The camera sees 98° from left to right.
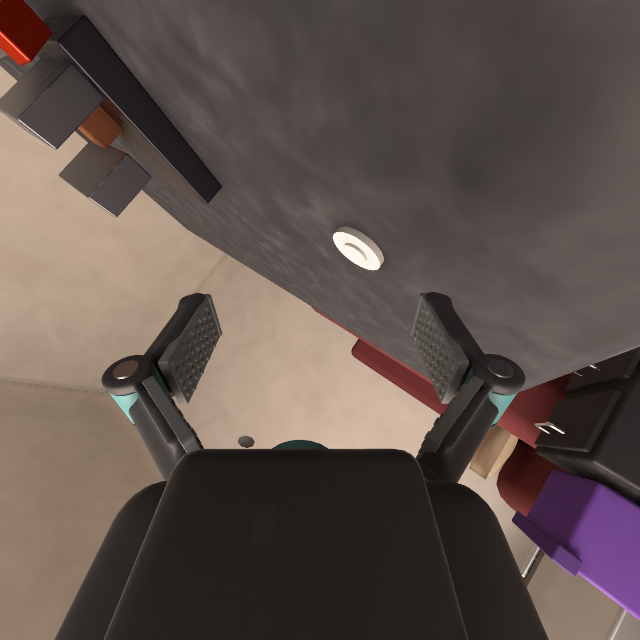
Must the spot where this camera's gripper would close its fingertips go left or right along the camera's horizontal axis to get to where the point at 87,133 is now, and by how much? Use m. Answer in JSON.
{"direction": "left", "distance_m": 0.216}

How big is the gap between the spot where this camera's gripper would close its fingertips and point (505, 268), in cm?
11.1

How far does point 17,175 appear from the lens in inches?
90.52

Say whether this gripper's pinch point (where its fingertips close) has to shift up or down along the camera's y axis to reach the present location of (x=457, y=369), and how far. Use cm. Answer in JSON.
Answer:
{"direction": "down", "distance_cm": 2.1}

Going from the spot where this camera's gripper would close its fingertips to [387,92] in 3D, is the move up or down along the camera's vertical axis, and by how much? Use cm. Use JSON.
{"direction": "up", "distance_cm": 8.7}

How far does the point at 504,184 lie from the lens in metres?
0.113

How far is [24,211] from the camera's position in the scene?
7.968 ft

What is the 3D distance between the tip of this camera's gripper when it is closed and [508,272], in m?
0.113

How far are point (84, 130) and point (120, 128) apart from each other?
3.0 cm

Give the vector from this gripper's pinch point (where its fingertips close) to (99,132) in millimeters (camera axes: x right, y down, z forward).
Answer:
(-208, -175, 127)

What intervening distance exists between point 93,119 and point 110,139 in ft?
0.059

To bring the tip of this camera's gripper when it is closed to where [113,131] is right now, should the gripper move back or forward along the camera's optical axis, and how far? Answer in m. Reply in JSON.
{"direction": "forward", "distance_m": 0.134}

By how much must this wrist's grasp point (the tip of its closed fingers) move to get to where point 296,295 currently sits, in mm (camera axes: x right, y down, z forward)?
(-60, -61, 596)

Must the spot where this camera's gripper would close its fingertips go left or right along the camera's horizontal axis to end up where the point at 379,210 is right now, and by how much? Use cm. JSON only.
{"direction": "right", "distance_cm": 4.1}

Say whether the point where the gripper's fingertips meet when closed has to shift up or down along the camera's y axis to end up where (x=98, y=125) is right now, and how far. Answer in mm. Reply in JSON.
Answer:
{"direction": "up", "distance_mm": 180}

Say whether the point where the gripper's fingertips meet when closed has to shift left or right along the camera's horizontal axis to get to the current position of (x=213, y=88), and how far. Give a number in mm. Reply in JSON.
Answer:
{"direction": "left", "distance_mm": 67}

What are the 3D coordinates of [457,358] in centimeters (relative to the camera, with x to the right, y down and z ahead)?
(4.7, 1.3, 9.5)

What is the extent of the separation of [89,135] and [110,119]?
0.98 inches

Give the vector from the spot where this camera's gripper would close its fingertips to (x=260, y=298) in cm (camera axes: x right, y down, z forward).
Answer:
(-80.0, -28.6, 359.8)

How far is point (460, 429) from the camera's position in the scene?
7.5 cm
